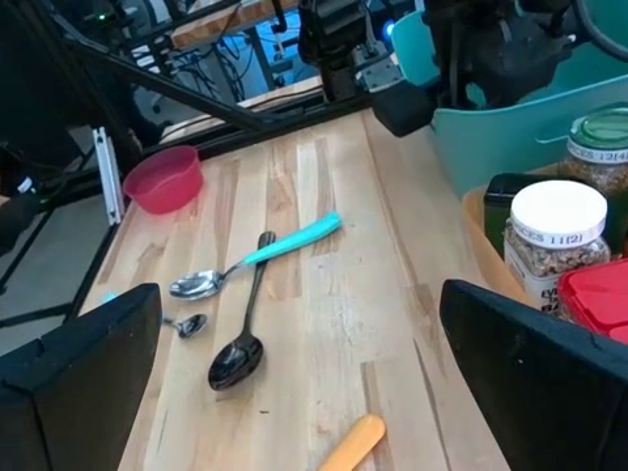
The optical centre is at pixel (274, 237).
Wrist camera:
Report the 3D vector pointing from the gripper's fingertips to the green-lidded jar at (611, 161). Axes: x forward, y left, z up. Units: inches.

(5.9, -7.8, 2.4)

